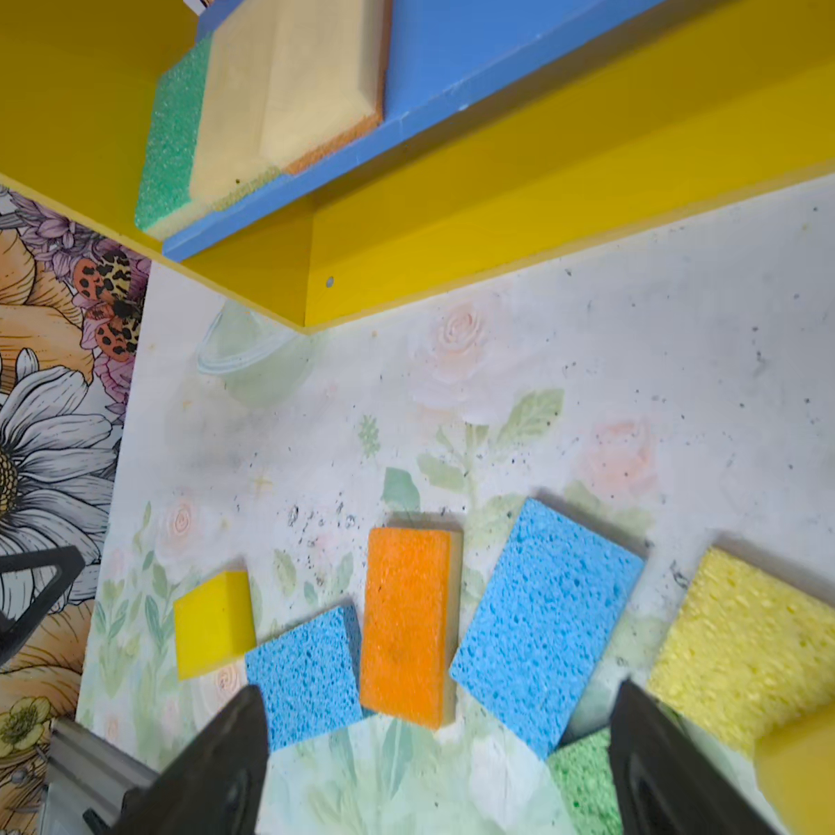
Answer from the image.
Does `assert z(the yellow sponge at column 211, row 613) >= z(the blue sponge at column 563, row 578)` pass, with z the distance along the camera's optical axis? yes
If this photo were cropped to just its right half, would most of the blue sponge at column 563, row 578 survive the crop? yes
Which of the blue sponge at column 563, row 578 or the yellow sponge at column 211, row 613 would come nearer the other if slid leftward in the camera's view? the blue sponge
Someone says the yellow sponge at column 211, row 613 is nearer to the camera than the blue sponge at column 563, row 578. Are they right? no
